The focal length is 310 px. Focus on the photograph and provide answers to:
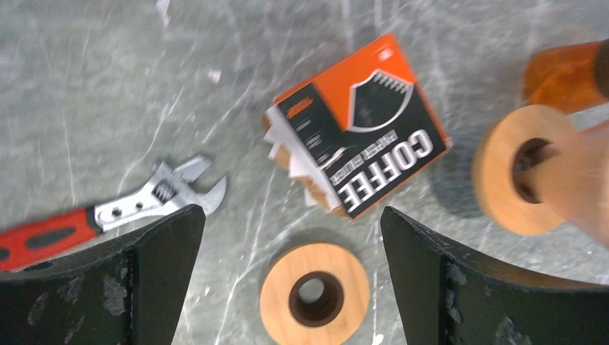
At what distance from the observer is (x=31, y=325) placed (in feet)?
0.187

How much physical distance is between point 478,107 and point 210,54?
326 mm

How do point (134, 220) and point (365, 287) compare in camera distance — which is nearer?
point (134, 220)

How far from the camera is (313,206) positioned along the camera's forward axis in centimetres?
34.6

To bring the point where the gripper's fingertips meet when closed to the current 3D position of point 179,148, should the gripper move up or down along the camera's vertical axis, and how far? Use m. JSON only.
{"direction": "up", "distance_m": 0.044}

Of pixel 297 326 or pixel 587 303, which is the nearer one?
pixel 587 303

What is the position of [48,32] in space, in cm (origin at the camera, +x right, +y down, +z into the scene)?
(-23.2, -12.9, 27.9)

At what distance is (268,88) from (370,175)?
140mm

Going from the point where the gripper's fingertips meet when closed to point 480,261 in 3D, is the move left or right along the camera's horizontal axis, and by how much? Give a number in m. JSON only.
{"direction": "right", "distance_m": 0.053}

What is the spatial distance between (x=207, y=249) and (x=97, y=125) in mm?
160

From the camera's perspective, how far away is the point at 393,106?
0.299 meters

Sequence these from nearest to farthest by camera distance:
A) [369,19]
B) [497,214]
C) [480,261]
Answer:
[480,261] < [497,214] < [369,19]

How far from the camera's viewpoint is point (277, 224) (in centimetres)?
33.8

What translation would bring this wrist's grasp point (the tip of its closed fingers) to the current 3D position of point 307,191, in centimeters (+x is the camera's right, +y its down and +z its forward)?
(1.0, 0.1, 19.0)

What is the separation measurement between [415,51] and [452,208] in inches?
7.75

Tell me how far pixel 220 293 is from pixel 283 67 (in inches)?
9.79

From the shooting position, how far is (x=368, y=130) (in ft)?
0.969

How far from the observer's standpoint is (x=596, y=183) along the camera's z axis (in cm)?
20.2

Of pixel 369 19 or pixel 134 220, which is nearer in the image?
pixel 134 220

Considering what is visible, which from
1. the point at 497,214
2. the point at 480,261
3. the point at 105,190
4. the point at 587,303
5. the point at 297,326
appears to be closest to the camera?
the point at 587,303

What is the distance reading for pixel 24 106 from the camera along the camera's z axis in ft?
0.911

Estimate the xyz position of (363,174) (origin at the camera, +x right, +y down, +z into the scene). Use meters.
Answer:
(0.057, 0.000, 0.299)

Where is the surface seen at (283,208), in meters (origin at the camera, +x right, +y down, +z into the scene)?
(-0.022, 0.037, 0.338)

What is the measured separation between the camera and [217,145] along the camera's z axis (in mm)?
319

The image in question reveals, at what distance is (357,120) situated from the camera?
292 mm

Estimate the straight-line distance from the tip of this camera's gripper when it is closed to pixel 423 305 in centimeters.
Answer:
7.2

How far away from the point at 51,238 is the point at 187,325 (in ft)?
0.500
